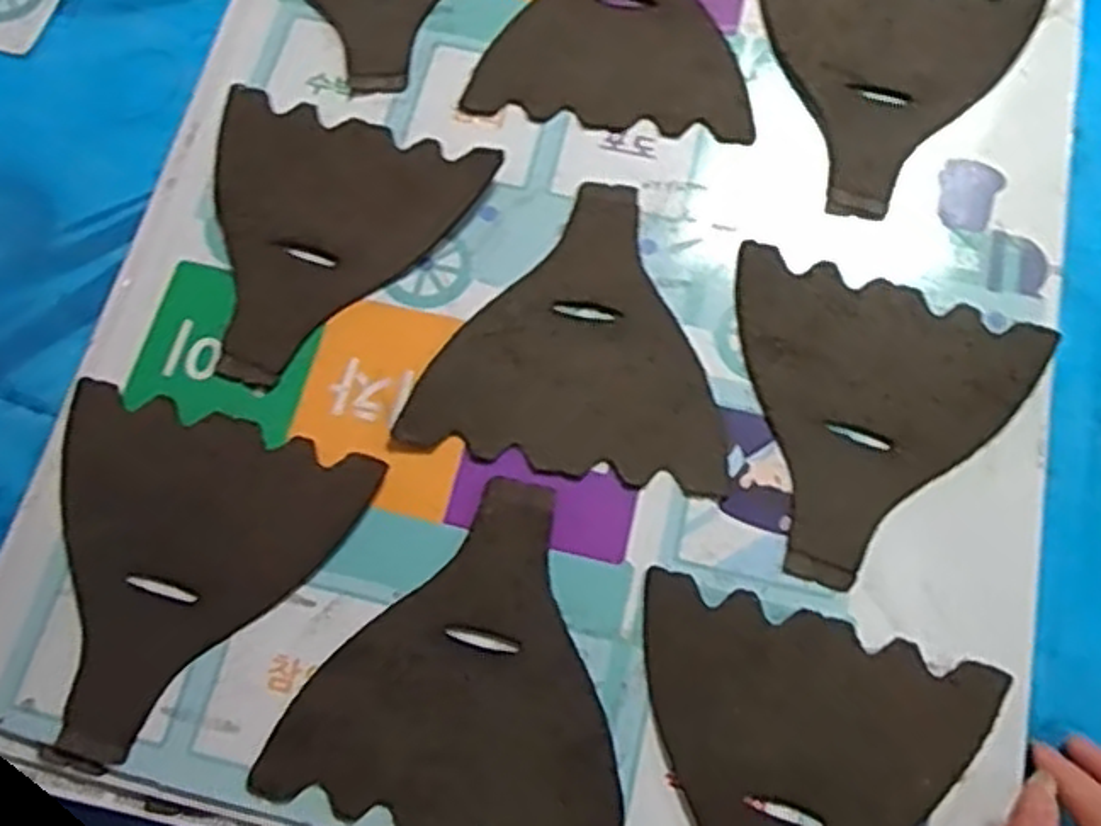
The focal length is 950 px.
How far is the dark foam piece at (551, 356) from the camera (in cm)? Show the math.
Opposite edges: (391, 437), (728, 437)
Physical size ~ 14.2 cm
Apparent size = 728 - 391 = 337 px
Depth = focal length * physical size / apparent size = 950 * 14.2 / 337 = 40.0 cm
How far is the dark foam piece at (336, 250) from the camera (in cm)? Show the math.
Opposite edges: (262, 90), (262, 388)
Physical size ~ 12.9 cm
Apparent size = 388 - 90 = 298 px
Depth = focal length * physical size / apparent size = 950 * 12.9 / 298 = 41.1 cm
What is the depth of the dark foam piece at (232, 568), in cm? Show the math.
Opposite edges: (103, 381), (103, 766)
Physical size ~ 14.7 cm
Apparent size = 766 - 381 = 385 px
Depth = focal length * physical size / apparent size = 950 * 14.7 / 385 = 36.3 cm
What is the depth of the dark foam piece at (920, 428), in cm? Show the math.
Opposite edges: (831, 263), (831, 589)
Physical size ~ 13.3 cm
Apparent size = 589 - 263 = 326 px
Depth = focal length * physical size / apparent size = 950 * 13.3 / 326 = 38.8 cm
